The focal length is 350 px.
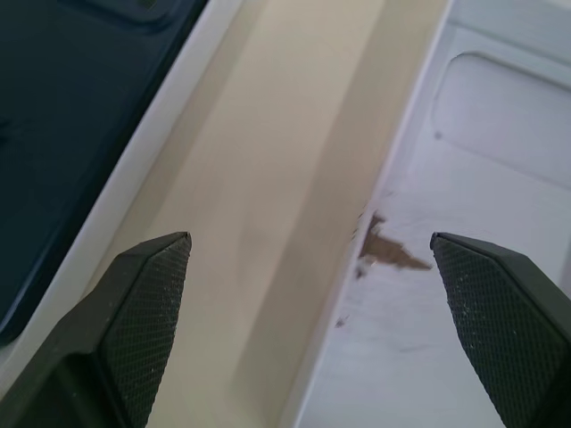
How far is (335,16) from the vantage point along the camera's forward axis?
0.179 meters

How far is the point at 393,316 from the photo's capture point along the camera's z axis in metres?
0.147

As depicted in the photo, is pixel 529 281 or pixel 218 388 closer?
pixel 529 281

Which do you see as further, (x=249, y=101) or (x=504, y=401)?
(x=249, y=101)

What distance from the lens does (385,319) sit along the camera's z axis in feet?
0.482

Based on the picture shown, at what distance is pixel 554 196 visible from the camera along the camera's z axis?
6.31 inches

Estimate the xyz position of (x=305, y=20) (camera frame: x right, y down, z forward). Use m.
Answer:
(0.012, -0.098, 0.177)

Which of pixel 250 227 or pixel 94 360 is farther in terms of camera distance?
pixel 250 227

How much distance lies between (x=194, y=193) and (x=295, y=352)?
80mm

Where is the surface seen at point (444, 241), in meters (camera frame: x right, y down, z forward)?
(0.044, 0.007, 0.094)

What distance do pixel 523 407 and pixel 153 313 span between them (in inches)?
2.90

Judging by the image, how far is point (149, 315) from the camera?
0.233ft

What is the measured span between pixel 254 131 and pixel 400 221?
0.078m

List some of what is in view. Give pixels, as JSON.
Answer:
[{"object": "phone", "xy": [81, 107]}]

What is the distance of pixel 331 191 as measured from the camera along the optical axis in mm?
160

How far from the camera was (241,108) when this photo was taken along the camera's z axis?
0.165 meters

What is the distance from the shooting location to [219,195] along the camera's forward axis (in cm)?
15.6

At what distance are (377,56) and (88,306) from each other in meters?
0.169
